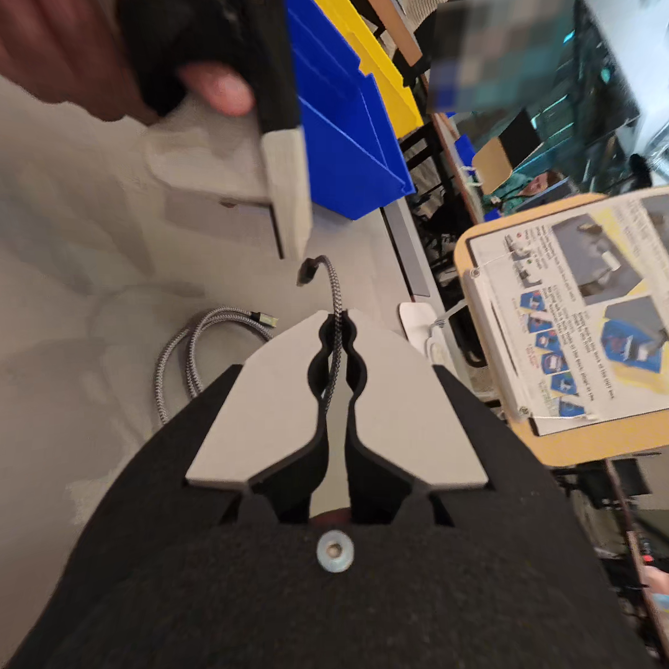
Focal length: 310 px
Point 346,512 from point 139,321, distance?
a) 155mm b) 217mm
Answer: b) 217mm
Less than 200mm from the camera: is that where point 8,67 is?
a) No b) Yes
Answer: b) Yes
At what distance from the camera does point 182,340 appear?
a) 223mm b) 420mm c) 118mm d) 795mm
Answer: a) 223mm
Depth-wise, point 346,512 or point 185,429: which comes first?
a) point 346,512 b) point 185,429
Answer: b) point 185,429
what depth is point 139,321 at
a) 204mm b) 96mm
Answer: a) 204mm
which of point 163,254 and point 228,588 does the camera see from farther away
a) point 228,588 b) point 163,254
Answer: b) point 163,254
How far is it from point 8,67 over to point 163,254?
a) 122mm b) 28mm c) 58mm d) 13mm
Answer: a) 122mm
